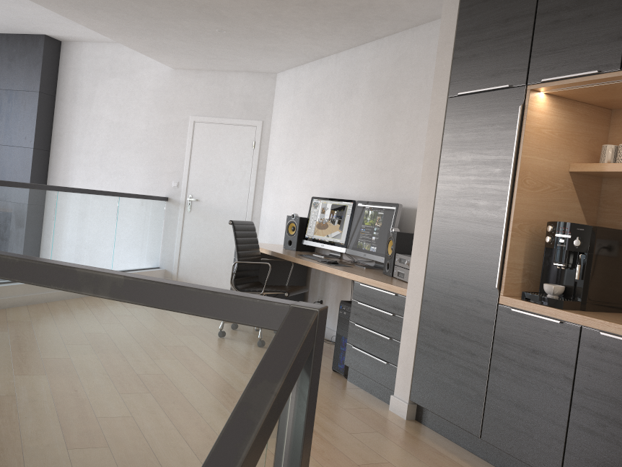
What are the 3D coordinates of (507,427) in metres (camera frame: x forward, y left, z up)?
(3.11, -0.94, -0.93)

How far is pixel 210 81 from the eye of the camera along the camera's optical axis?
306 inches

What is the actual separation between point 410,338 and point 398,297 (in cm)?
27

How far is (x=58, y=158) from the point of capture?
27.8ft

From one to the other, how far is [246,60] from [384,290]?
3868 mm

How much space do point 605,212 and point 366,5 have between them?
2.32 metres

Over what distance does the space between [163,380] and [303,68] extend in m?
6.06

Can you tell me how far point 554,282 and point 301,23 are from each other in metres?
3.25

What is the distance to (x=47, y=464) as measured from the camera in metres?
1.28

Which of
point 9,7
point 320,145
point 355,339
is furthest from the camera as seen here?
point 9,7

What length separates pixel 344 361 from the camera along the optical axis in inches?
179

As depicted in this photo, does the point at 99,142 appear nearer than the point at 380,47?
No

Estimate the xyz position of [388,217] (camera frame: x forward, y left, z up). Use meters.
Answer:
(4.93, -0.59, 0.12)

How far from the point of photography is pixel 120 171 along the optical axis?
26.8 feet

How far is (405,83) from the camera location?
16.9 feet

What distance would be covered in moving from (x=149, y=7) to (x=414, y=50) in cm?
226

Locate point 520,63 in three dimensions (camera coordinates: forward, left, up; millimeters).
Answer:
(3245, -1051, 855)

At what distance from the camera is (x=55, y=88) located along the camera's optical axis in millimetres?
8448

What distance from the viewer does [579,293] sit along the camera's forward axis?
2.99 m

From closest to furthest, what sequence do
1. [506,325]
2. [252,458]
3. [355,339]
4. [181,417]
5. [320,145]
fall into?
[252,458], [181,417], [506,325], [355,339], [320,145]

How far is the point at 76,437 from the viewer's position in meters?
1.26

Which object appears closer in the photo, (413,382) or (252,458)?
(252,458)
